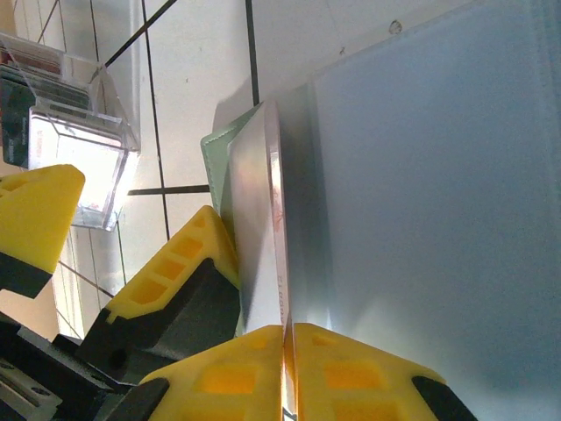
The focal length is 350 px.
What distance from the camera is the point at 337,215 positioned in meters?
0.117

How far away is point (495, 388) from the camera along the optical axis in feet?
0.282

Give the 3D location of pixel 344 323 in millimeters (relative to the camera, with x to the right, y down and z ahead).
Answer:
(23, 38, 120)

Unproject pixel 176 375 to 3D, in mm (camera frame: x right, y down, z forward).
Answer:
(-19, 30, 64)

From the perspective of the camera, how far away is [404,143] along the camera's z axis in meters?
0.096

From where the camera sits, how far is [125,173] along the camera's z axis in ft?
0.827

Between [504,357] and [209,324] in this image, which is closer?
[504,357]

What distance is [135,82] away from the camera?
23.1 centimetres

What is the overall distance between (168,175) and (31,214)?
0.074 m

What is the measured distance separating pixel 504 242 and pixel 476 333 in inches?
0.99

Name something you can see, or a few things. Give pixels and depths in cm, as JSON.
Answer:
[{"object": "credit card", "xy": [277, 202], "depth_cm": 11.2}]

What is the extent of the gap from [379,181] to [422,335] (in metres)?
0.046

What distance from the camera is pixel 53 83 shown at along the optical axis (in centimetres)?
23.5

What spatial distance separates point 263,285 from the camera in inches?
4.98

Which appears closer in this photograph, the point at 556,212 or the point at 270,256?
the point at 556,212

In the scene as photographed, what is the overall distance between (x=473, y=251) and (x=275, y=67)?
0.305 feet

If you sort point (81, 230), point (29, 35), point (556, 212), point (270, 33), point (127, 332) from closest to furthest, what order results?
point (556, 212), point (127, 332), point (270, 33), point (81, 230), point (29, 35)

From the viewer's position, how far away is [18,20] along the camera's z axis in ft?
1.733
